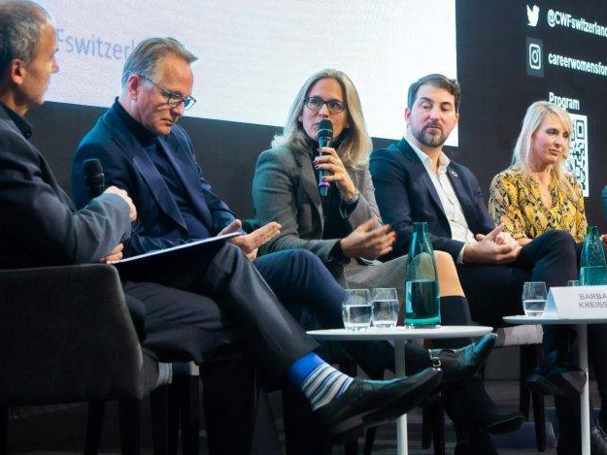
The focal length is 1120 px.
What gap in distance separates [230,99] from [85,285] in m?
2.13

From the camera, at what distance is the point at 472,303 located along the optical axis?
3442mm

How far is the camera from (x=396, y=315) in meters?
2.43

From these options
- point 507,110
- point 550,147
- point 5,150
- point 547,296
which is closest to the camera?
point 5,150

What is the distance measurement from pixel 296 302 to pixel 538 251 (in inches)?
36.3

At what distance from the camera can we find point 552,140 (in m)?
3.97

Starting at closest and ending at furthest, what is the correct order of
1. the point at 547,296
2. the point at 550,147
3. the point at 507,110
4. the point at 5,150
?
the point at 5,150, the point at 547,296, the point at 550,147, the point at 507,110

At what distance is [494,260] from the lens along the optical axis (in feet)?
11.0

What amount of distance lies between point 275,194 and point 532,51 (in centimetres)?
334

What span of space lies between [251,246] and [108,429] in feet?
5.71

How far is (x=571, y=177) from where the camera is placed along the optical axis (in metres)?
4.20

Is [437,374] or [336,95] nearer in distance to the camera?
[437,374]

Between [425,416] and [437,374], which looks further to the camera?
[425,416]

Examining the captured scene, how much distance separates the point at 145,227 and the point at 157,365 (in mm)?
495

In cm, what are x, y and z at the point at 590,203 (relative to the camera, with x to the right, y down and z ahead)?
(171, -14, 662)

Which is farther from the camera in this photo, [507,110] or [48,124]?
[507,110]

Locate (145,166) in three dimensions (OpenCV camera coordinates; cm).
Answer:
(-38, -15, 273)

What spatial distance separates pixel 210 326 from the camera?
227cm

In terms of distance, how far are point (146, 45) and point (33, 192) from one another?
34.0 inches

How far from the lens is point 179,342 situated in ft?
7.37

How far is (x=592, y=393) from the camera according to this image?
18.6 ft

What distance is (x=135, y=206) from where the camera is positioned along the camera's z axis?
8.85 feet

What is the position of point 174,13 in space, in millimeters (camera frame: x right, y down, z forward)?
(-449, -747, 3918)
